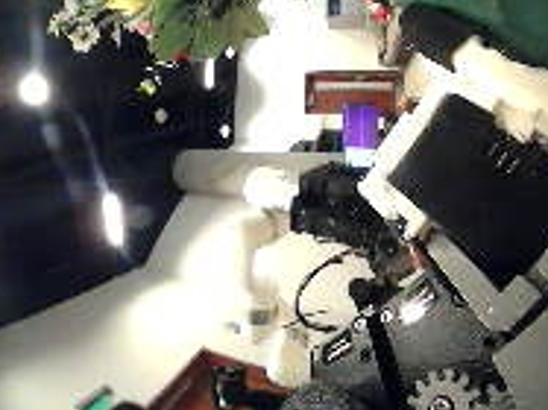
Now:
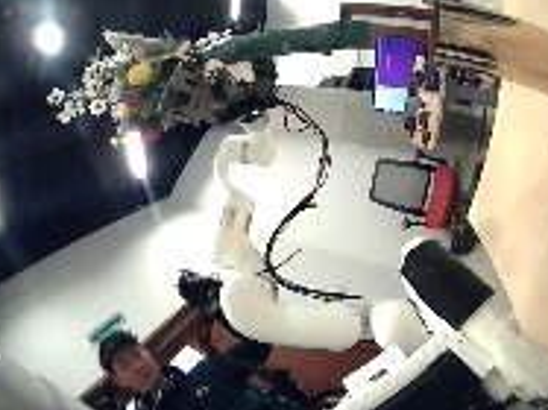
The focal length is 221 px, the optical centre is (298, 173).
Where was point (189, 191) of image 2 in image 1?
[165, 261]
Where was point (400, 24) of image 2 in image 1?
[362, 87]
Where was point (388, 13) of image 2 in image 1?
[351, 78]
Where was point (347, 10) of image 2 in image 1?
[313, 78]
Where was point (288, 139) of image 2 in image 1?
hidden
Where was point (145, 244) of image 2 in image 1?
[123, 314]
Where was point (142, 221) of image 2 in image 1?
[117, 291]
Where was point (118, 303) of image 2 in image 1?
[104, 373]
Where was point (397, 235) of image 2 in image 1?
hidden
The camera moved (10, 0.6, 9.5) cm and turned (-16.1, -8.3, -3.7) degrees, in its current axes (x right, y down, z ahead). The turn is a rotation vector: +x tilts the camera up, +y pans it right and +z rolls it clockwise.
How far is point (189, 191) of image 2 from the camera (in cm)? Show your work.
In image 1: (165, 261)
Lens distortion: too large to triangulate
Estimated depth ≈ 239.9 cm
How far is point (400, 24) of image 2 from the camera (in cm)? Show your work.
In image 1: (362, 87)
Lens distortion: too large to triangulate
Estimated depth ≈ 314.9 cm
